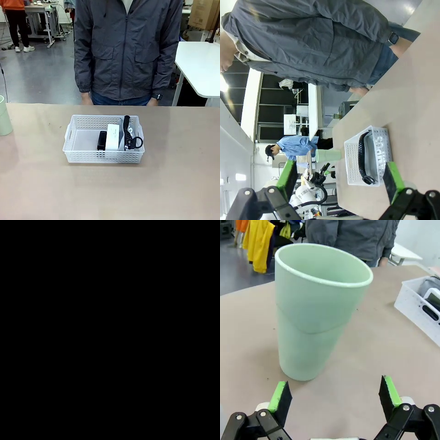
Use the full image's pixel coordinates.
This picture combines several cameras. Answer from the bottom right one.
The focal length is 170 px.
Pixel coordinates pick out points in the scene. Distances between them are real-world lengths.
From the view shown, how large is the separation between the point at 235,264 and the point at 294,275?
2.427 m

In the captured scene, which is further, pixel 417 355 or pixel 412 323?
pixel 412 323

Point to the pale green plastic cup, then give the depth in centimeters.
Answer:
[313, 312], 12.7 centimeters

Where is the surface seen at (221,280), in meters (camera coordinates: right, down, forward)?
(-1.290, -0.597, 1.624)

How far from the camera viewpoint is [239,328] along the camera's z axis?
0.261m

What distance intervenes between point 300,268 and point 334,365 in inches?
6.12

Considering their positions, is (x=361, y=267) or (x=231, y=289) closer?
(x=361, y=267)

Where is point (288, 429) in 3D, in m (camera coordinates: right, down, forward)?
(-0.050, 0.121, 0.174)

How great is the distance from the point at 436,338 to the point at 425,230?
3.147 meters

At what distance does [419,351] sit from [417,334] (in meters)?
0.058

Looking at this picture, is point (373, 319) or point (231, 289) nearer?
point (373, 319)

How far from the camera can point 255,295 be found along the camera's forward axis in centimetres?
33.4

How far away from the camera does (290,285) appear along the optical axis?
0.378ft

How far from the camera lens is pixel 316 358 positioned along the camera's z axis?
7.19 inches

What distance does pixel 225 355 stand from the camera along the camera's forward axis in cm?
21.7

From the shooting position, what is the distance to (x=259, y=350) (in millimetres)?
242

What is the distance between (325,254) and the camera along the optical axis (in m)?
0.170

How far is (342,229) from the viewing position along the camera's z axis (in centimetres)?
52.9
